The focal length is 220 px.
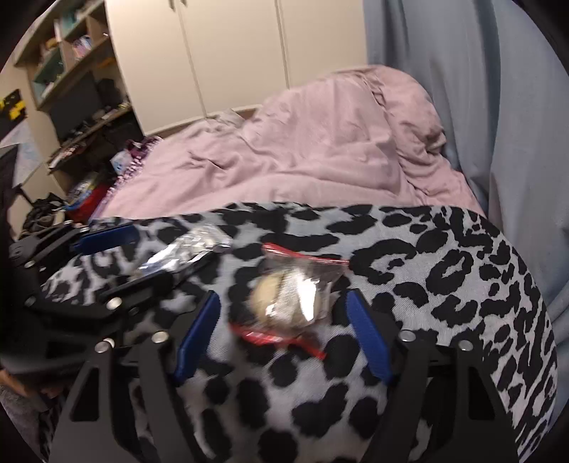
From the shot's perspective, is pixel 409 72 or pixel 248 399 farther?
pixel 409 72

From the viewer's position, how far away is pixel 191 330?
78 mm

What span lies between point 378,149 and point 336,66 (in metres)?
0.663

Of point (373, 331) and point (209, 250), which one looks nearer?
point (373, 331)

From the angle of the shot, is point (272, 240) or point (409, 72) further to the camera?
point (409, 72)

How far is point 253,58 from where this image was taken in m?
0.761

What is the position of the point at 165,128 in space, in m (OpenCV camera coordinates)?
(-0.687, -0.613, 1.023)

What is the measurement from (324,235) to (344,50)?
1023 mm

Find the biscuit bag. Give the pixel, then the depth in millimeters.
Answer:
(291,302), 114 millimeters

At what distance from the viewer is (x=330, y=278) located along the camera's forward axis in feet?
0.423

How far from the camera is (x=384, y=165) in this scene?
0.449 m

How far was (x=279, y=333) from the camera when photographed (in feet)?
0.355

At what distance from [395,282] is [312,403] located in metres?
0.098

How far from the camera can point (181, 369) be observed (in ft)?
0.196

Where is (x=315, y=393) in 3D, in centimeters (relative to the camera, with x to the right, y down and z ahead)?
(1.8, 9.0, 10.0)

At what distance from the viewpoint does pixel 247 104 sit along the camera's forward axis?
3.106 ft

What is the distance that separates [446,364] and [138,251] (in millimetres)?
241

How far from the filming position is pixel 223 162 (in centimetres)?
53.9
